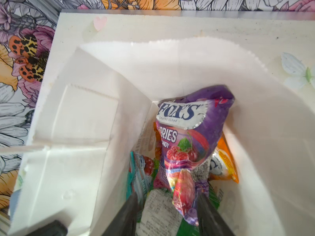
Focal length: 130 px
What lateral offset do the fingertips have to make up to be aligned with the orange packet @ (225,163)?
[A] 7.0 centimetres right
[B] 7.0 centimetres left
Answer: A
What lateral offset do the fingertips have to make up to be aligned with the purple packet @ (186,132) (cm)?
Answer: 1.9 centimetres right
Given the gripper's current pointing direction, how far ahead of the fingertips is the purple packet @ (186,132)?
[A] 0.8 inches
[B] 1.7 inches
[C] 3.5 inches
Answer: B
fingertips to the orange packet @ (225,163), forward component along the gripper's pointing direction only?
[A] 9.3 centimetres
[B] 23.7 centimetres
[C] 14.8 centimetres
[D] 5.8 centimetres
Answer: D
